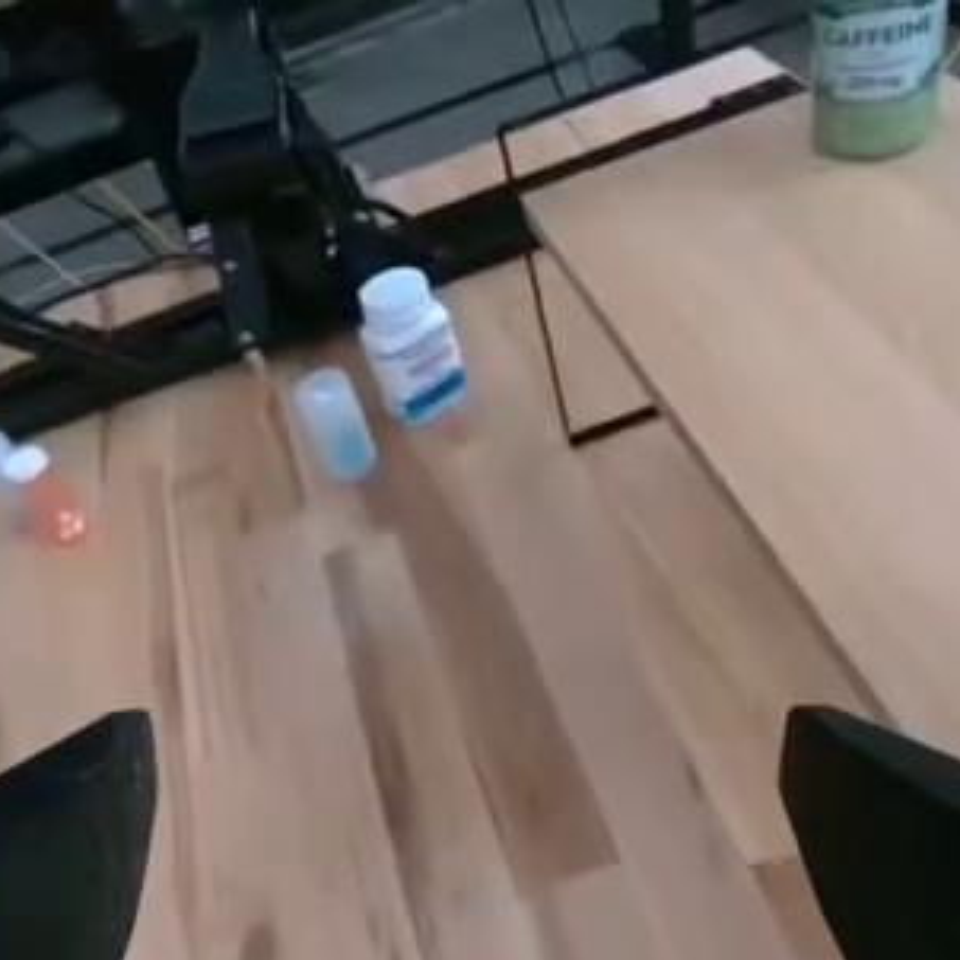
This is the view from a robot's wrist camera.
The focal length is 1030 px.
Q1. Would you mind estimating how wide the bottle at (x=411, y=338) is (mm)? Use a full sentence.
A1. Edge to edge, the bottle at (x=411, y=338) spans 49 millimetres.

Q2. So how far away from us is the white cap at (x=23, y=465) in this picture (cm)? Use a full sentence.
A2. The distance between the lens and the white cap at (x=23, y=465) is 60.5 centimetres.

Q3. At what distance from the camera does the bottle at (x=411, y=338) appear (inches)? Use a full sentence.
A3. From the viewpoint of this photo, the bottle at (x=411, y=338) is 22.9 inches away.

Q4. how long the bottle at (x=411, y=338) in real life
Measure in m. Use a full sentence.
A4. Measured end to end, the bottle at (x=411, y=338) is approximately 0.087 metres.

